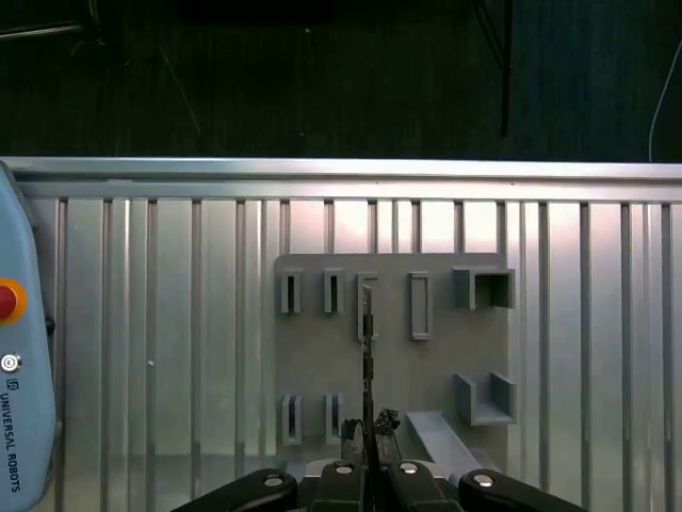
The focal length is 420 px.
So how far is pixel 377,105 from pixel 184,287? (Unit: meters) 0.987m.
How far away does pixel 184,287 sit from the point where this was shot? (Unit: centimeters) 37.7cm.
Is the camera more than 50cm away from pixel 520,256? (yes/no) No.
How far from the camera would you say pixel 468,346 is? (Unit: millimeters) 377mm.
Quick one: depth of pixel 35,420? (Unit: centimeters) 33.5cm.
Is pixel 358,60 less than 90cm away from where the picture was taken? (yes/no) No.
